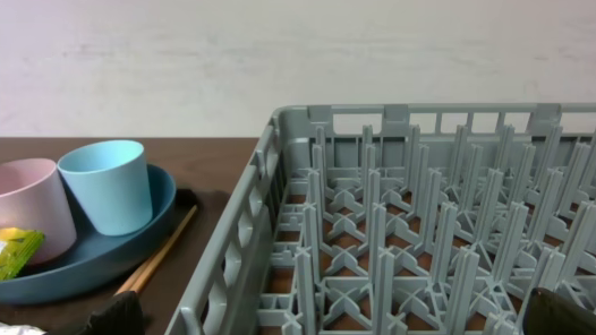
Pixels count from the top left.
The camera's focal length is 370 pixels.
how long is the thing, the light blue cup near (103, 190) About 98 mm
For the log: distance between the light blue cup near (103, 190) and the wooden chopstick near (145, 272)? About 86 mm
